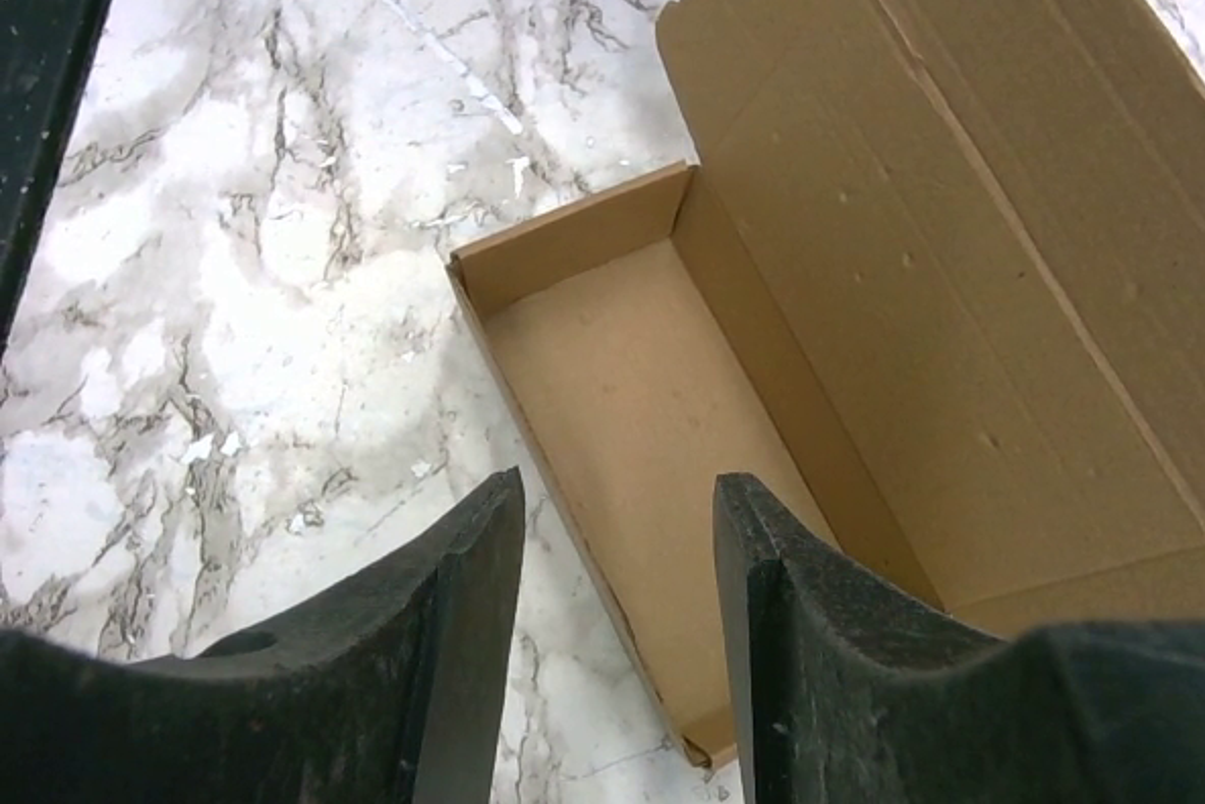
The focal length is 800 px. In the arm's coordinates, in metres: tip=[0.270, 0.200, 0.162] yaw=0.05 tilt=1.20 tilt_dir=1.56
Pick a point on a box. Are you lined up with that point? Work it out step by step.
Box: pixel (965, 288)
Where the gripper would land if lowered straight down: (570, 566)
Gap right in the picture ~ 0.097 m
Gap up in the picture ~ 0.061 m
Picture right, in the arm's axes = (cos(yaw), sin(yaw)) = (cos(0.05), sin(0.05)) = (0.999, 0.050)
Picture up, in the arm's axes = (-sin(yaw), cos(yaw)) = (-0.050, 0.999)
Move = gap right * picture right + gap up * picture up = 0.097 * (0.999, 0.050) + 0.061 * (-0.050, 0.999) = (0.094, 0.066) m
Goal = tip + move = (0.270, 0.200) + (0.094, 0.066) = (0.364, 0.266) m
Distance to move = sqrt(0.094**2 + 0.066**2) = 0.115 m
Lined up (within 0.02 m)? 0.115 >= 0.02, so no
